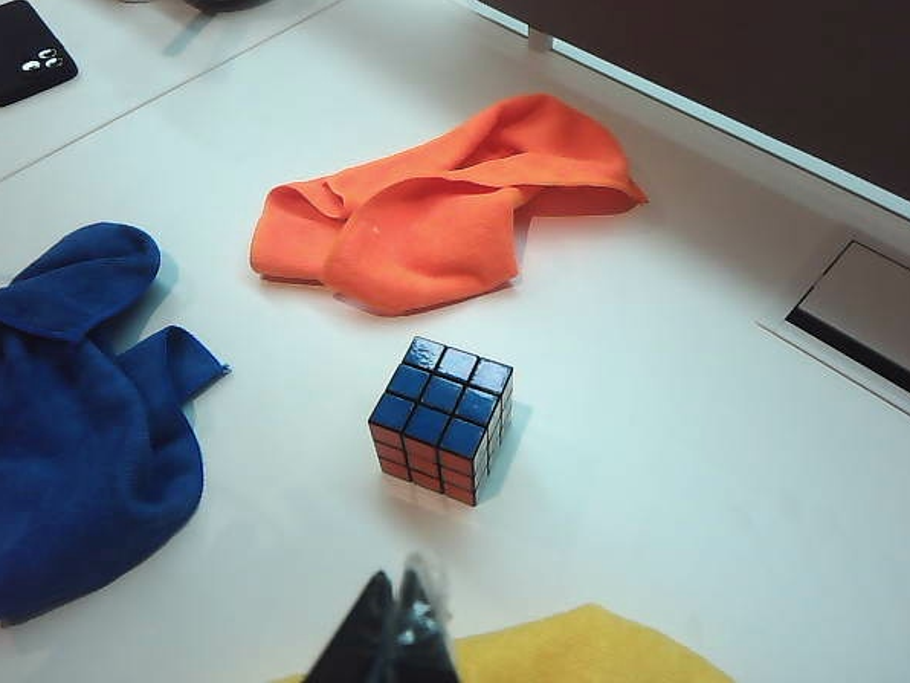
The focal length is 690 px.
> how far is the yellow cloth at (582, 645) in front of gripper along the direction its pointing
[cm] Digits only.
11.9
> The yellow cloth is the target. How far do I shift sideways and vertically to align? [cm] Digits only. Count right and down as positive.
(+5.7, +19.4)
> How far off are the gripper fingertips from the cube at (440, 419)? [cm] Digits only.
24.9
